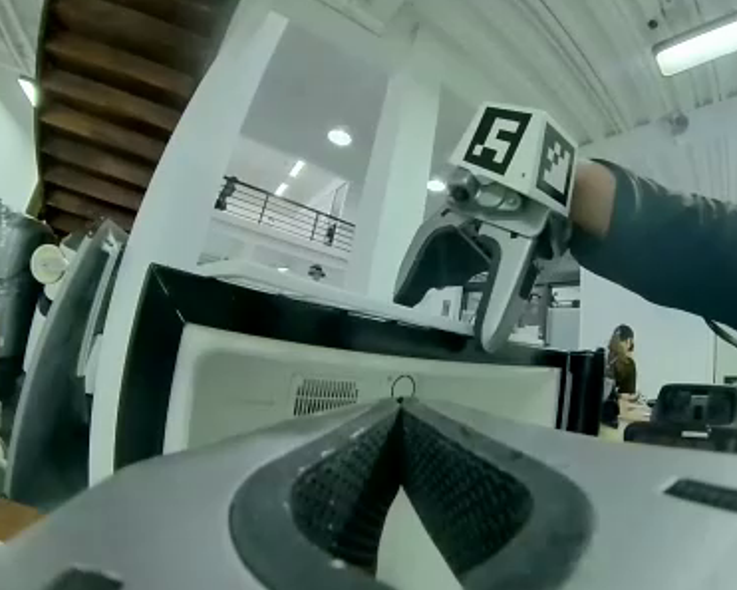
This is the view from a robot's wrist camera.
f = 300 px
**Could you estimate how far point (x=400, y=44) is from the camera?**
~1.317 metres

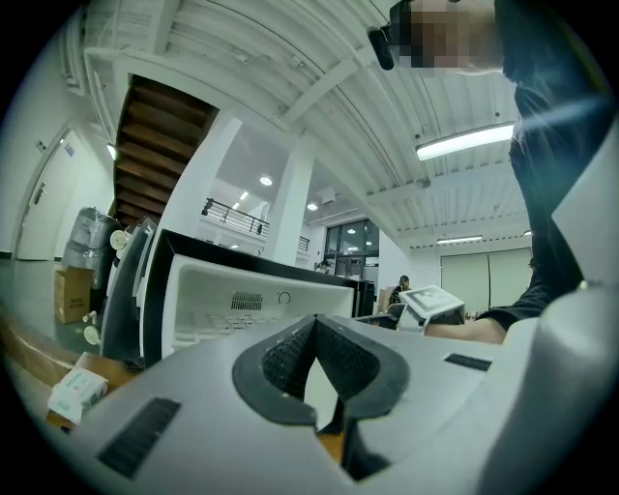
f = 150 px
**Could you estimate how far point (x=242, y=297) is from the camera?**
~0.367 metres

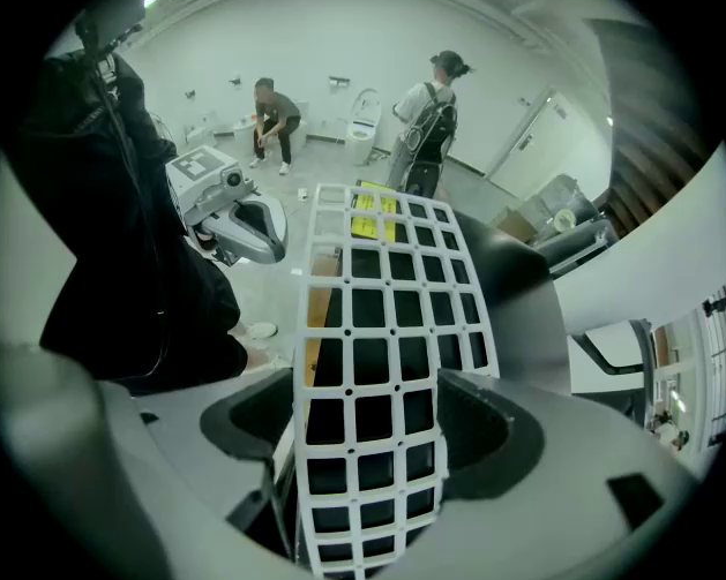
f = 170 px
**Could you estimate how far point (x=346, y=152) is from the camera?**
~1.868 metres

